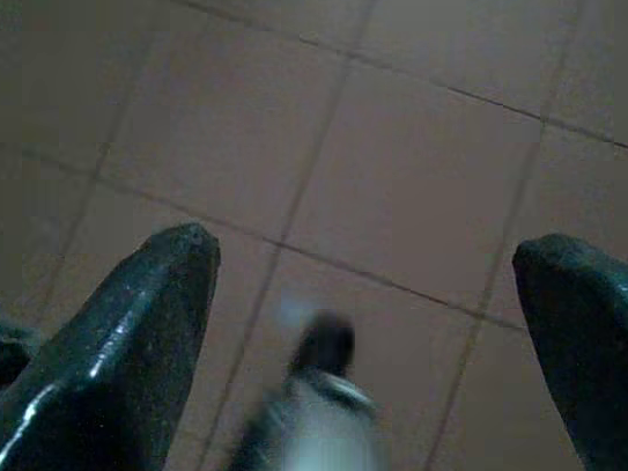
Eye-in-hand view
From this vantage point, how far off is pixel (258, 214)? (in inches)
~26.1 in

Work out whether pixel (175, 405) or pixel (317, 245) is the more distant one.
pixel (317, 245)

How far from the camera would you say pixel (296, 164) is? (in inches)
~26.3 in

